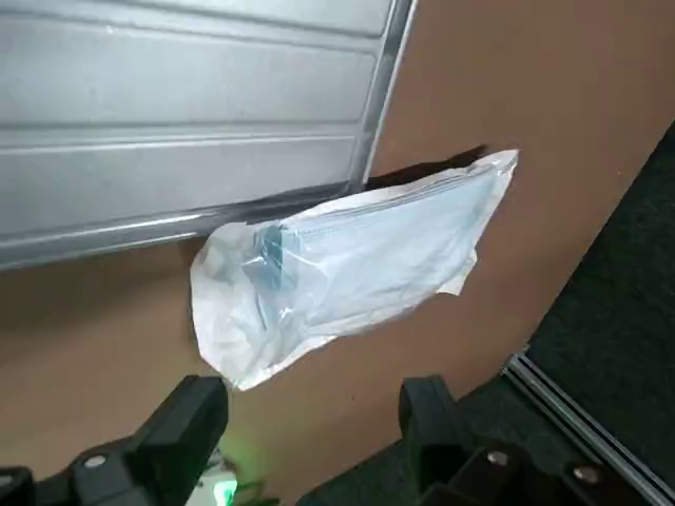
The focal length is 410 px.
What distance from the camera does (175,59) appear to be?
0.161 metres

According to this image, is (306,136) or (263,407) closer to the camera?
(306,136)

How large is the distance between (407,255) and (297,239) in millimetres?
93

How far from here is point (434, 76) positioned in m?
0.244

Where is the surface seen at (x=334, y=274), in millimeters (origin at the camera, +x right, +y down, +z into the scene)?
(-4, 10, 243)

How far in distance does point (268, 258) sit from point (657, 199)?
1.965 feet

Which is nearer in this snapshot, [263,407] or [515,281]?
[263,407]

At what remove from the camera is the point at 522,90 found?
30.0 centimetres

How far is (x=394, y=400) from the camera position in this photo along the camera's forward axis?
554 mm

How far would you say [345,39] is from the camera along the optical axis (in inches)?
7.73

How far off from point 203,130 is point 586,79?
325 mm

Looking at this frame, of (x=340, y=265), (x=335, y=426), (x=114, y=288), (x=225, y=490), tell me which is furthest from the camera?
(x=335, y=426)

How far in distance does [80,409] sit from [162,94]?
7.81 inches

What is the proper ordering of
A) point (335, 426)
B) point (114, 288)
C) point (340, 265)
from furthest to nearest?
point (335, 426)
point (340, 265)
point (114, 288)

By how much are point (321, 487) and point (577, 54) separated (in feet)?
2.032

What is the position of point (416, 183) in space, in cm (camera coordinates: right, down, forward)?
(4.8, -4.7, 26.0)

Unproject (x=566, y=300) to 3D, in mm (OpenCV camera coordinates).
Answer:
(396, 76, 710)

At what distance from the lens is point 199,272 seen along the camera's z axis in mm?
224

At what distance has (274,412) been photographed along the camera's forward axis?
0.388 metres

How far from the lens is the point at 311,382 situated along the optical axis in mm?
391

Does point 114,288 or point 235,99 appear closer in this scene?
point 235,99

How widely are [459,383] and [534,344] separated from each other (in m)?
0.210

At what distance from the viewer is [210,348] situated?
252mm
